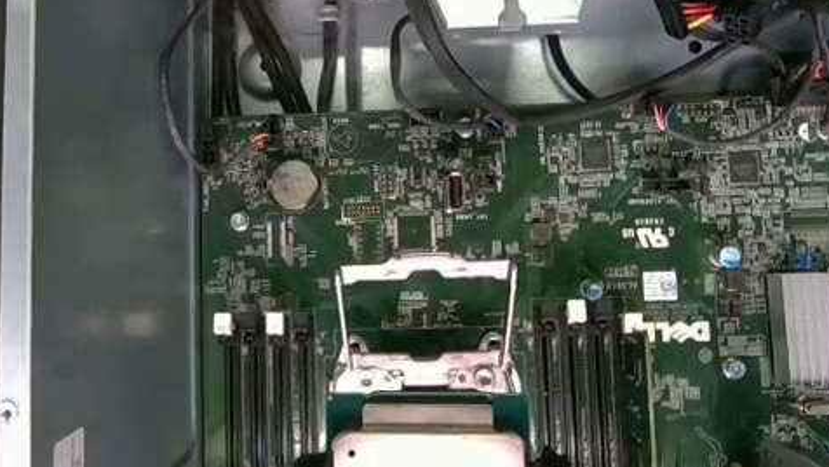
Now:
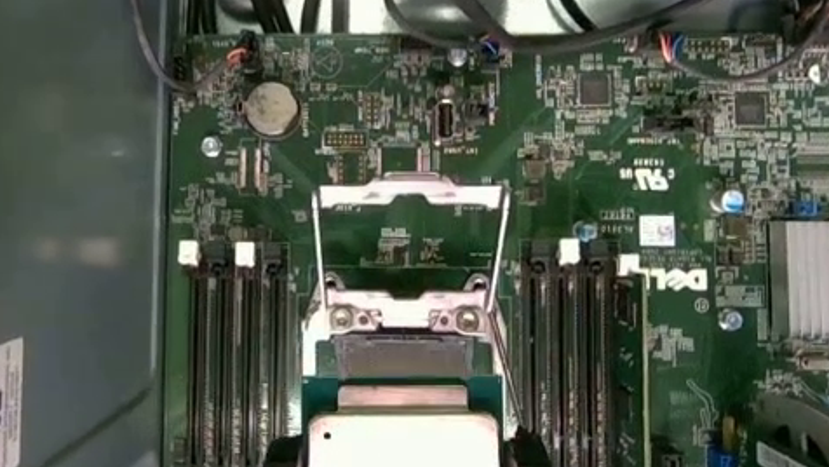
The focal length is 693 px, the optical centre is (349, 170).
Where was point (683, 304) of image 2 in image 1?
[688, 354]
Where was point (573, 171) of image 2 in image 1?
[578, 233]
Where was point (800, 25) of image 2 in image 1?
[786, 86]
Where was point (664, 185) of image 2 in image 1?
[665, 243]
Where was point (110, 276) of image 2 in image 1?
[152, 348]
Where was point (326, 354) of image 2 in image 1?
hidden
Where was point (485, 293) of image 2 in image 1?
[499, 352]
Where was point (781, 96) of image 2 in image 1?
[772, 154]
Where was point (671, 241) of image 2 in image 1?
[674, 295]
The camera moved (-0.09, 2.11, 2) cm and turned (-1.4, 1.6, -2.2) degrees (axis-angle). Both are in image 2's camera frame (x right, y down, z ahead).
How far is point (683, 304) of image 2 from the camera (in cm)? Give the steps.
Match in image 1: (688, 354)
Lens distortion: small
Corrected for the turn = (688, 354) rotated by (1.4, -1.6, 2.2) degrees = (655, 346)
Disparity in y = 346 - 304 = 42 px
Pixels from centre = 346 - 170 = 176 px
Depth = (focal length × move down - pixels from centre × move ahead) / disparity = (693 × 2.11 - 176 × 2) / 42 = (1462.23 - 352) / 42 = 1110.23 / 42 = 26.4 cm
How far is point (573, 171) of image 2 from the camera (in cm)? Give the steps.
Match in image 1: (578, 233)
Lens distortion: small
Corrected for the turn = (578, 233) rotated by (1.4, -1.6, 2.2) degrees = (554, 224)
Disparity in y = 224 - 171 = 53 px
Pixels from centre = 224 - 170 = 54 px
Depth = (focal length × move down - pixels from centre × move ahead) / disparity = (693 × 2.11 - 54 × 2) / 53 = (1462.23 - 108) / 53 = 1354.23 / 53 = 25.6 cm
